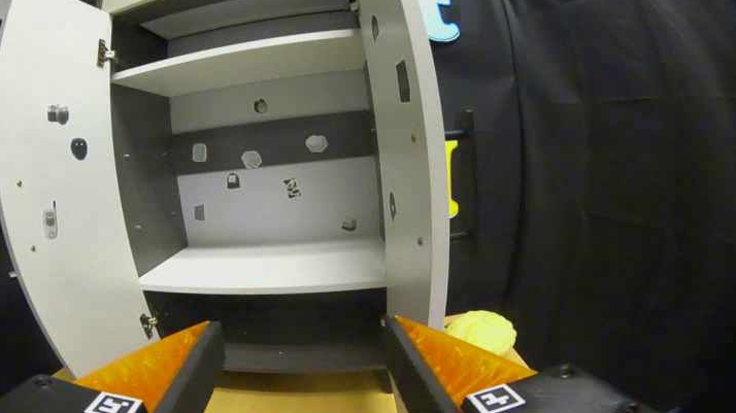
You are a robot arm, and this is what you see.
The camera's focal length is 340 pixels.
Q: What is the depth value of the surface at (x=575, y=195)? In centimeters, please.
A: approx. 88.5 cm
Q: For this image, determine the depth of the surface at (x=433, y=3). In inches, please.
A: approx. 36.7 in
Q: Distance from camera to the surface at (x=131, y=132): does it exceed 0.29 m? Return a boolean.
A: true
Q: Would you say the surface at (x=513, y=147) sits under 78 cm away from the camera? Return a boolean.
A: false
